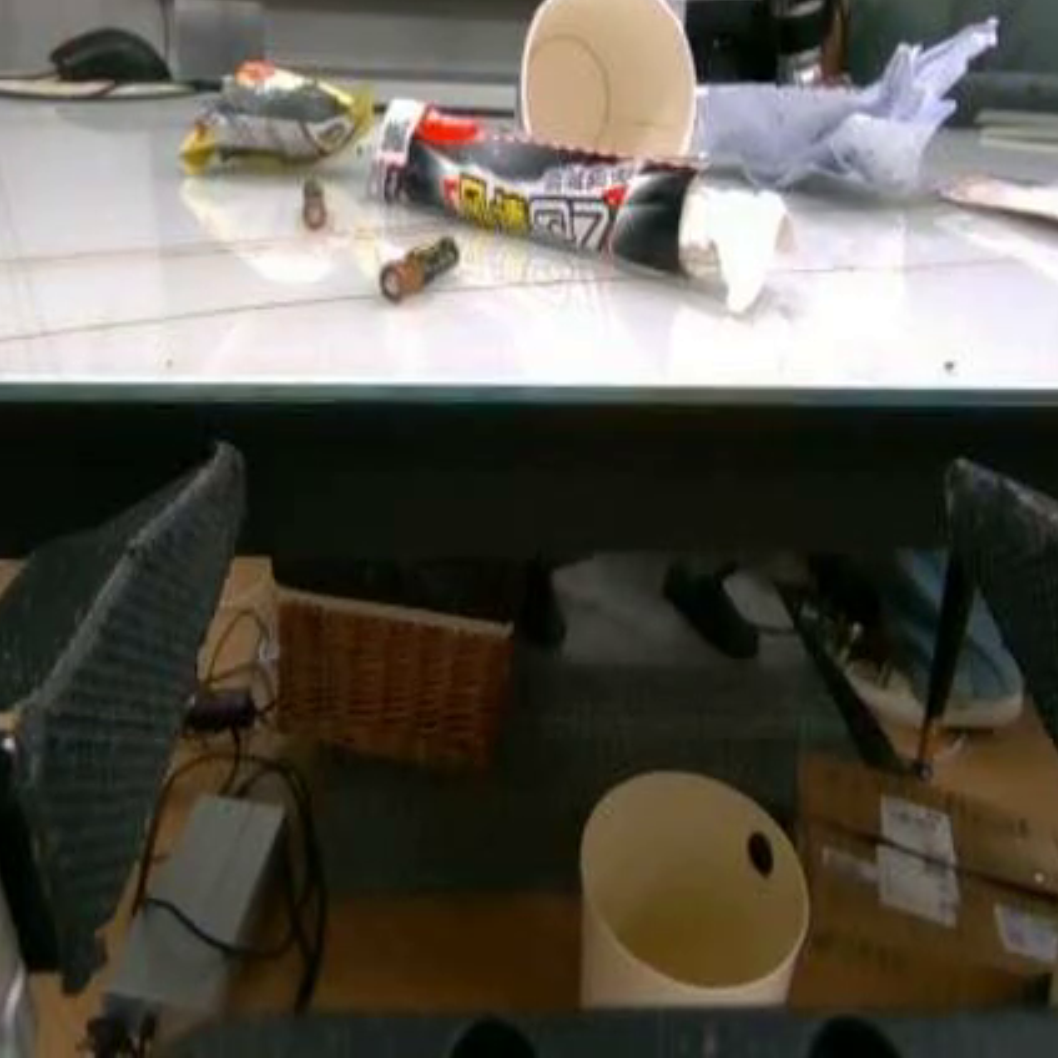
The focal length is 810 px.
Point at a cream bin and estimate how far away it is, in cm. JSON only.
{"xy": [692, 889], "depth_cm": 92.6}
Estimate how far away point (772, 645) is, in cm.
139.8
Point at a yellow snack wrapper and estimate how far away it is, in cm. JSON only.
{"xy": [283, 118], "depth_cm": 43.6}
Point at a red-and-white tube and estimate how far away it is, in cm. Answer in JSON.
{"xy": [550, 193], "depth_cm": 33.7}
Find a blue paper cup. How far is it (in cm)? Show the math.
Location: (607, 71)
Edge pixels: (522, 67), (694, 67)
Apparent span = 694 - 522 = 172 px
Physical span ≈ 8.8 cm
Depth = focal length * physical span / apparent span = 810 * 8.8 / 172 = 41.4 cm
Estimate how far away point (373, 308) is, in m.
0.273
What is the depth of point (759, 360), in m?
0.251
